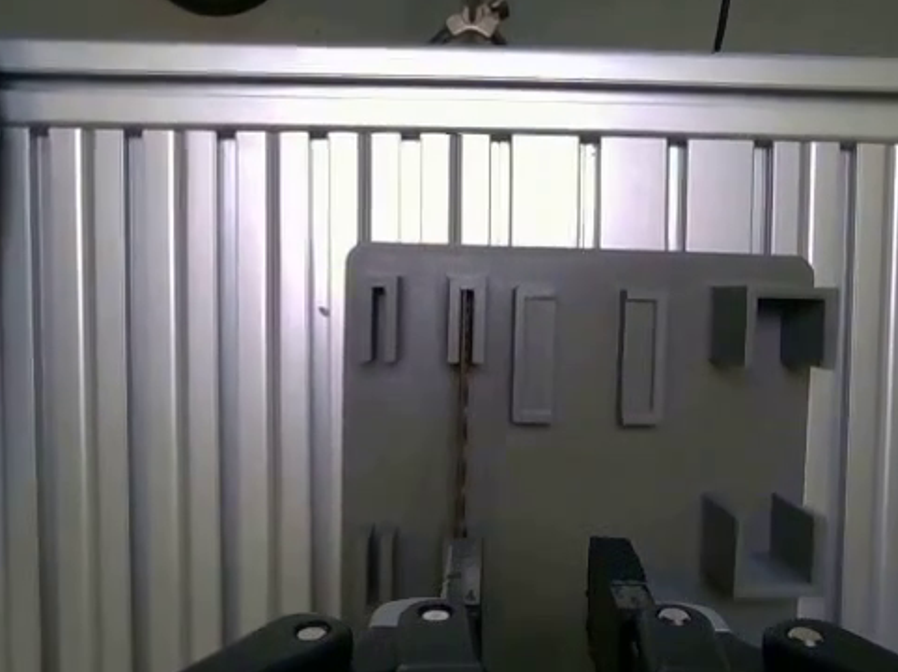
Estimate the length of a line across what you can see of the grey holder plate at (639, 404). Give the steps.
Physical size ≈ 20.4 cm
Edges: (345, 482), (802, 496)
Size in pixels = sqrt((802 - 345)^2 + (496 - 482)^2) = 457 px
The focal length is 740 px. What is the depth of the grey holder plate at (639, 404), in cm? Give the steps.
Depth = focal length * physical size / size in pixels = 740 * 20.4 / 457 = 33.0 cm
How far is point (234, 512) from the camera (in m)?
0.33
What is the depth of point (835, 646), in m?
0.11
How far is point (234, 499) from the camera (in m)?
0.33
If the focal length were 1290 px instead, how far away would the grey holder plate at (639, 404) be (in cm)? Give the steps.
Depth = focal length * physical size / size in pixels = 1290 * 20.4 / 457 = 57.6 cm
